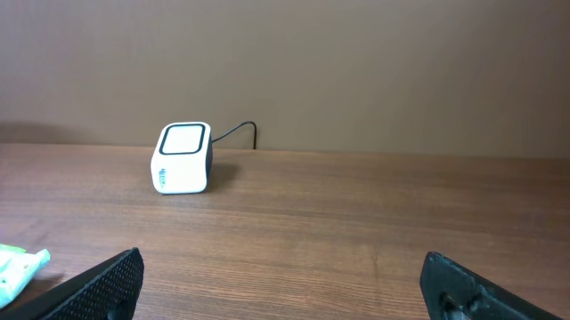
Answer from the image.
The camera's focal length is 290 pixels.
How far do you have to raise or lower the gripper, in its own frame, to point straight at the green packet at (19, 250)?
The TCP, moving up or down in gripper coordinates to center on the green packet at (19, 250), needs to go 15.5 cm down.
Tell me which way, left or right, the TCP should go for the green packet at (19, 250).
To bring the tool in line with the green packet at (19, 250), nudge it left.
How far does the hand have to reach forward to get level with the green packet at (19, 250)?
The remaining forward travel before the fingers are even with the green packet at (19, 250) is 17.5 cm.
